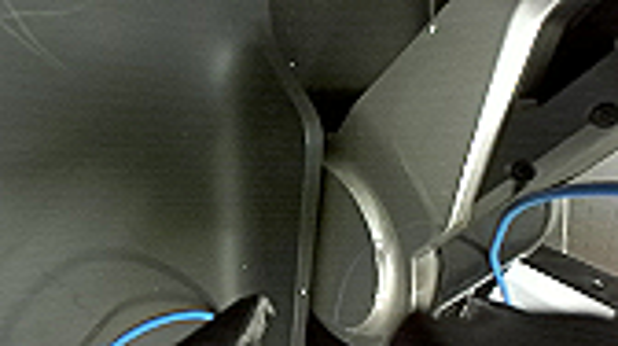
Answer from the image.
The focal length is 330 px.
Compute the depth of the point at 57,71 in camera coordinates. ~13.3 centimeters
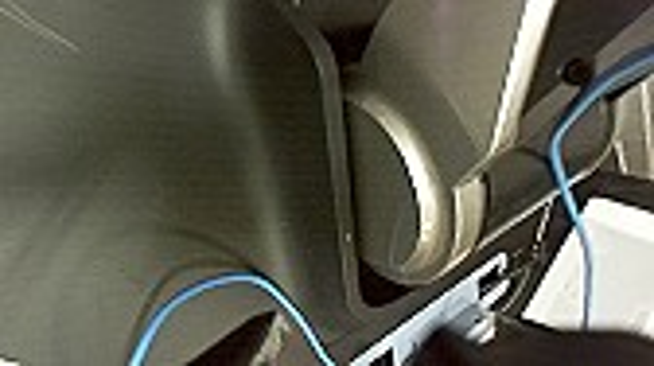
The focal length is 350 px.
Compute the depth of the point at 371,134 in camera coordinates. ~16.3 centimeters
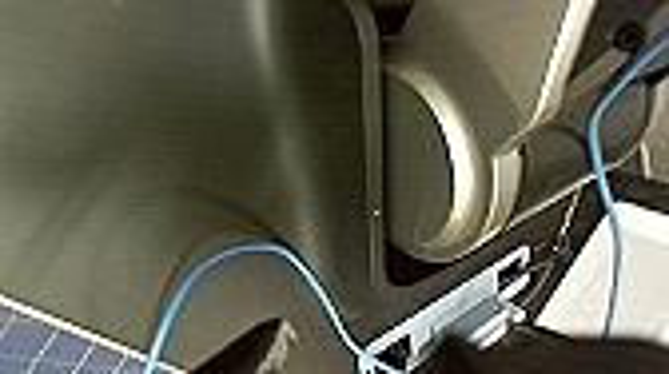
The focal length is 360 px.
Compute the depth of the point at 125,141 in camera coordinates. ~15.8 centimeters
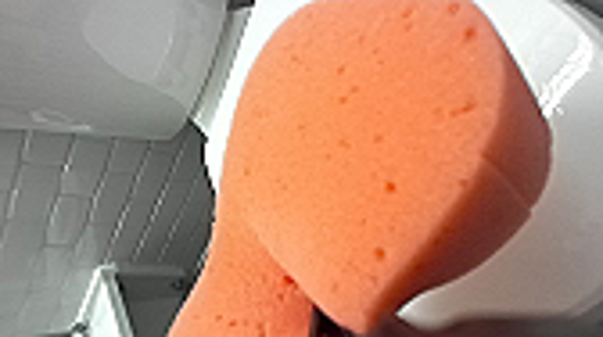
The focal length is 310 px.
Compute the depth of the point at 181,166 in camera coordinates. ~86.6 centimeters
